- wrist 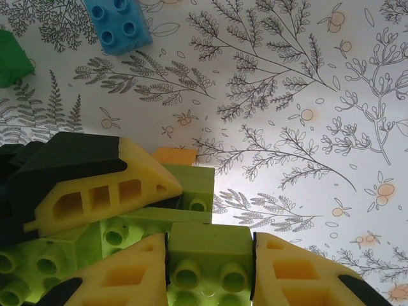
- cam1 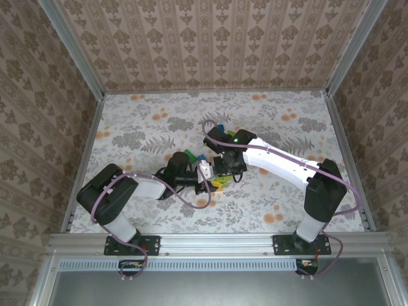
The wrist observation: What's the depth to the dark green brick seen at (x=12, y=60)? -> about 176 mm
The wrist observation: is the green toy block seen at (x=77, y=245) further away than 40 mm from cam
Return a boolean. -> true
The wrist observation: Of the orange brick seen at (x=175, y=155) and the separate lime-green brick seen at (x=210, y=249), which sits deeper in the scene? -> the orange brick
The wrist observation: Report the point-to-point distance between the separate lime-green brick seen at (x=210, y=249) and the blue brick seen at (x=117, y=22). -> about 155 mm
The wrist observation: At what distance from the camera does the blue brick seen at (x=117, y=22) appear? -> about 164 mm
